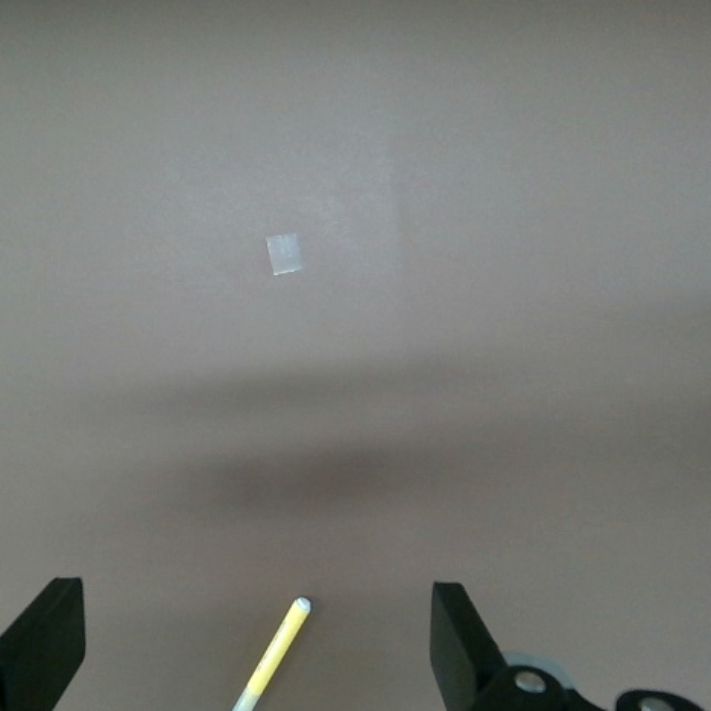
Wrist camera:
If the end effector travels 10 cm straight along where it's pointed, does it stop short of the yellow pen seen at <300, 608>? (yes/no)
Yes
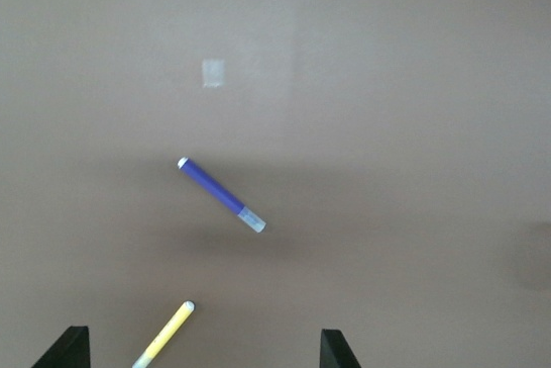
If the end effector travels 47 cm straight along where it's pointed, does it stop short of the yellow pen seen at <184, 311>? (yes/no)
No
